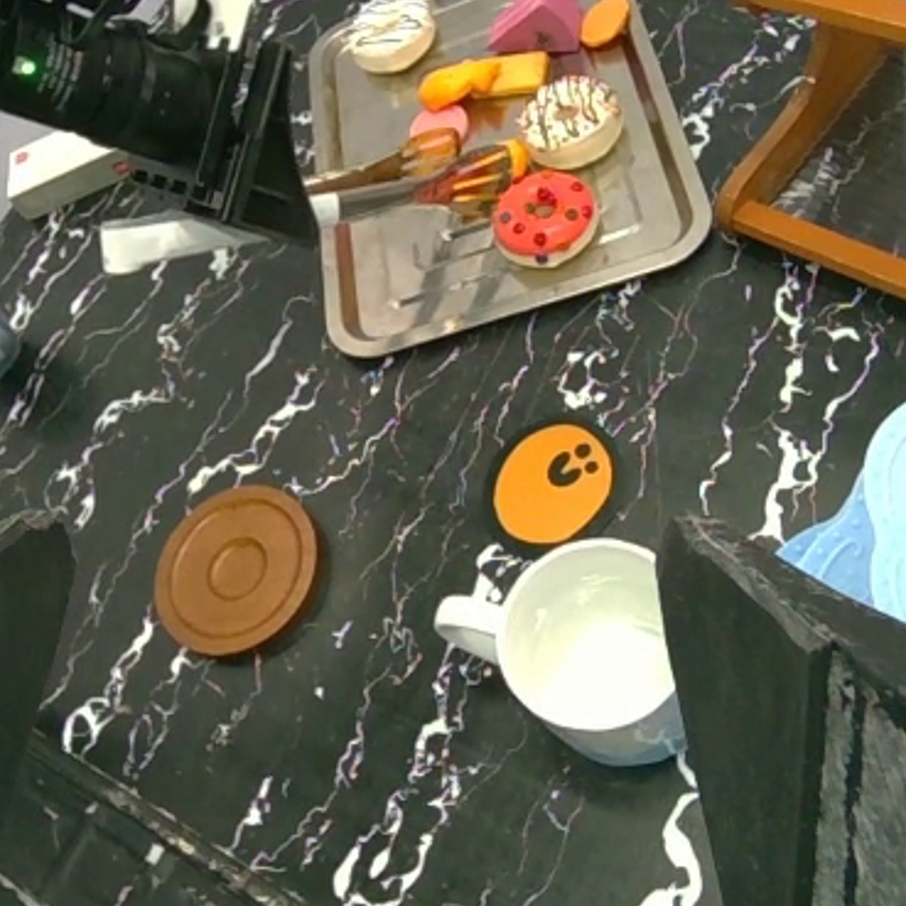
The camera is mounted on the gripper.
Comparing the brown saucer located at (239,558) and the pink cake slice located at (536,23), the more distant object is the pink cake slice.
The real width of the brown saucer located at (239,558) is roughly 11 centimeters.
